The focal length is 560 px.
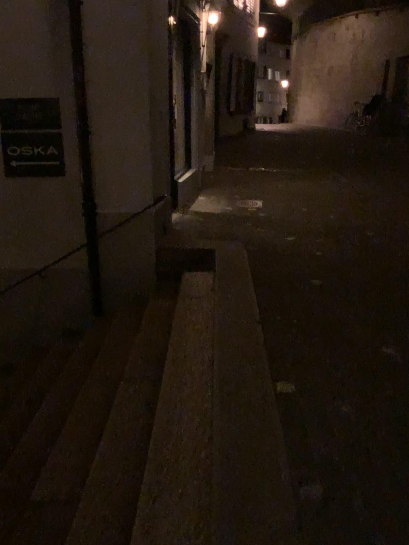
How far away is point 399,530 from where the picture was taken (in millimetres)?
1868

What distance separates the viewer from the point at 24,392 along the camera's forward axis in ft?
15.0

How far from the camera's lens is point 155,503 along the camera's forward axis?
2220mm

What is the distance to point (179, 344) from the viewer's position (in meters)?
3.78

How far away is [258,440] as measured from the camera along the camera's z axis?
2316 mm

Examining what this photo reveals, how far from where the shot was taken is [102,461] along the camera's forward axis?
2809 millimetres

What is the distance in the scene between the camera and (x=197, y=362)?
337cm

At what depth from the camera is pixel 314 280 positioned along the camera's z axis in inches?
173

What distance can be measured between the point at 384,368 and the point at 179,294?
2.25 m

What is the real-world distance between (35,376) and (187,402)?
7.50 ft

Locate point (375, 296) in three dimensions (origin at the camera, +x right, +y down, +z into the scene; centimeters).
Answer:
(124, 17, 410)

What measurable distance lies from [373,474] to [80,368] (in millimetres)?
2711

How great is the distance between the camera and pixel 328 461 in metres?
2.21

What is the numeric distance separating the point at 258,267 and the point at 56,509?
8.61 ft

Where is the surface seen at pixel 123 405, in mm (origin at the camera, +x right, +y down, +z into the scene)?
(-466, 764, 3225)

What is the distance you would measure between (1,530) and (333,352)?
6.35 ft

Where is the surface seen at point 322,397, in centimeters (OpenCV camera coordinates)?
(56, 59, 268)
